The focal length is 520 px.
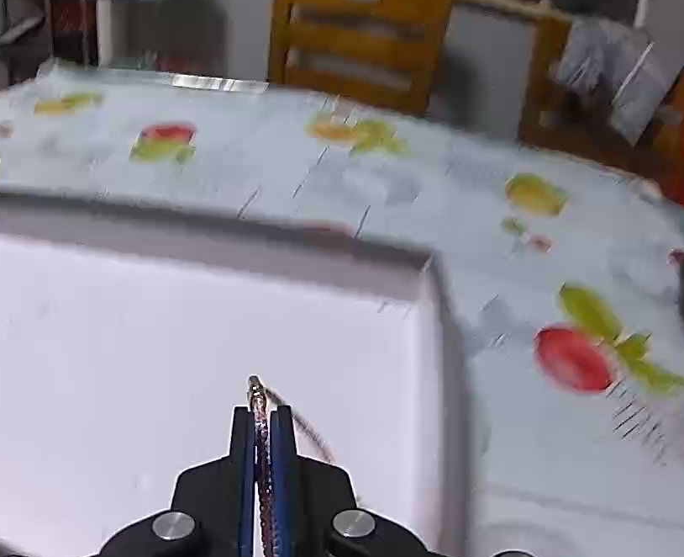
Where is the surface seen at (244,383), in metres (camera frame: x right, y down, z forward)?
(-0.042, 0.046, 0.219)

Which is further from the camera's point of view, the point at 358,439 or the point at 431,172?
the point at 431,172

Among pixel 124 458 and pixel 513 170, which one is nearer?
pixel 124 458

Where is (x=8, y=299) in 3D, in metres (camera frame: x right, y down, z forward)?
(-0.176, 0.010, 0.234)

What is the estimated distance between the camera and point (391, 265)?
266 mm

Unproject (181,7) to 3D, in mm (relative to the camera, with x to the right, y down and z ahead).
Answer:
(-419, -761, 1252)

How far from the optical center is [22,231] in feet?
0.906

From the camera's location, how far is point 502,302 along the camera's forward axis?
0.998ft

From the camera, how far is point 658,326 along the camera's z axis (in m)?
0.312

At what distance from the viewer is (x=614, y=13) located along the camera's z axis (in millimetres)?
1060

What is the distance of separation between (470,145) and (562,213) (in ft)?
0.440

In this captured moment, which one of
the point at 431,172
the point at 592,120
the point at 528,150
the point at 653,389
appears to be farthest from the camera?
the point at 592,120

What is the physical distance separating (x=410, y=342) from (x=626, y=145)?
3.272 feet

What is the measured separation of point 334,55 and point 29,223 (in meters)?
1.005

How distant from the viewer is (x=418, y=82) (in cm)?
107.2

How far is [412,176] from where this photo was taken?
0.431 metres

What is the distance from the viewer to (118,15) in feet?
4.242

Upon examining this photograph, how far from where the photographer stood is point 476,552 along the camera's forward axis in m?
0.171

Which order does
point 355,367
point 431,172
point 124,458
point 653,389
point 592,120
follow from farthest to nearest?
point 592,120 > point 431,172 > point 653,389 > point 355,367 > point 124,458

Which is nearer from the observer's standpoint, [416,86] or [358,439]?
[358,439]

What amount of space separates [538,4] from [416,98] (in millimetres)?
404

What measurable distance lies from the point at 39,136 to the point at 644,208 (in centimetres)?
60.5

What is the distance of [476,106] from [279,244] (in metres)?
1.105
